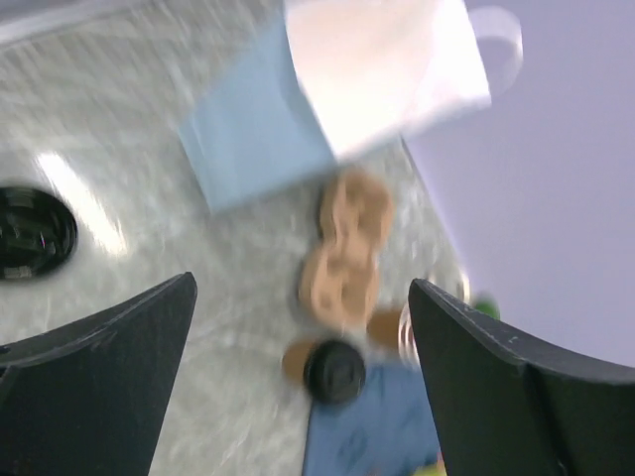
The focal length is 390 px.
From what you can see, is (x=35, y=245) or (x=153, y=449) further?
(x=35, y=245)

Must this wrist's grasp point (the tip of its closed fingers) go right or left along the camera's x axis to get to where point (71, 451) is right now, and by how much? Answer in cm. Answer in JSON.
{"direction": "left", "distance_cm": 4.3}

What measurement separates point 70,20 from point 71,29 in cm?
1.1

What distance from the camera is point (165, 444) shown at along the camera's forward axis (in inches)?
17.20

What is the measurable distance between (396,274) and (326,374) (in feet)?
0.892

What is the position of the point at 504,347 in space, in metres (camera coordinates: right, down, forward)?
(0.041, 0.023, 0.083)

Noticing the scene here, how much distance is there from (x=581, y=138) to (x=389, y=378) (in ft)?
1.456

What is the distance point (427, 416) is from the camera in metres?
0.671

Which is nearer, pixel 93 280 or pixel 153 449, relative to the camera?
pixel 153 449

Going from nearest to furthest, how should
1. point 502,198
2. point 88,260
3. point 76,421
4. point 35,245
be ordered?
1. point 76,421
2. point 35,245
3. point 88,260
4. point 502,198

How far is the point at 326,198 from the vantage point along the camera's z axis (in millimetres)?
531

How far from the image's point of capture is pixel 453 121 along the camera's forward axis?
613 mm

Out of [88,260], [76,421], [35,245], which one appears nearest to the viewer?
[76,421]

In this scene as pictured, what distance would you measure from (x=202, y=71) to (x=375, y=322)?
0.425 metres

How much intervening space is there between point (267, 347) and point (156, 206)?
22.9 centimetres

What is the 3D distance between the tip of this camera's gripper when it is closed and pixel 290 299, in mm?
400

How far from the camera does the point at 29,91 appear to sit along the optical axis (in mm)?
390

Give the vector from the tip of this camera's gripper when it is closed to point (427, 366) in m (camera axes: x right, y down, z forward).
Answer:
(0.042, 0.024, -0.023)

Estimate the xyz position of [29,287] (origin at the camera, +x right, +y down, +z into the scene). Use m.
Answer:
(-0.282, 0.046, 0.378)

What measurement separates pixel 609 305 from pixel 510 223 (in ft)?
0.641

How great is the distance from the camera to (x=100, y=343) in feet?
0.282

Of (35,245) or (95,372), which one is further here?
(35,245)

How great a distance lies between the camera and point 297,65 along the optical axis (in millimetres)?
254

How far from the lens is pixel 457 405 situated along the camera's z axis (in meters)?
0.099

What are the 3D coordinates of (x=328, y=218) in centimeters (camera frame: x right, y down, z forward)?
(1.7, -2.9, 51.7)

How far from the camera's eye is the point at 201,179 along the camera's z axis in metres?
0.469

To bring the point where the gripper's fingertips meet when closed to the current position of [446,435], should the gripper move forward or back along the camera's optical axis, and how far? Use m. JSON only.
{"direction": "back", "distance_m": 0.042}
